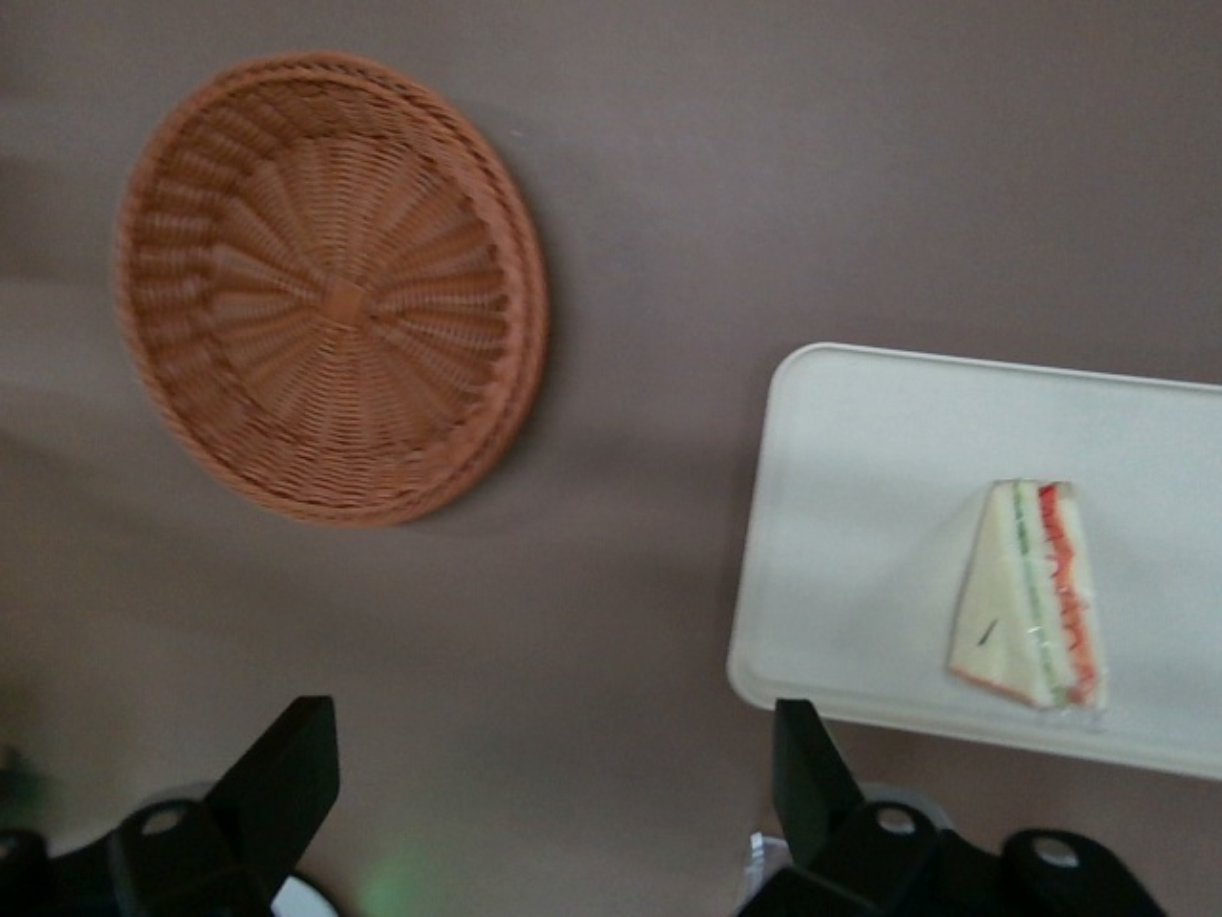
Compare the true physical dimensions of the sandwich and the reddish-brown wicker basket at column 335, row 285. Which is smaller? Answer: sandwich
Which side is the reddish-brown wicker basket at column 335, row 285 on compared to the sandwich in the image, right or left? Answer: left
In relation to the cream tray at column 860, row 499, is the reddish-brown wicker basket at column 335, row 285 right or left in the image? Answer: left
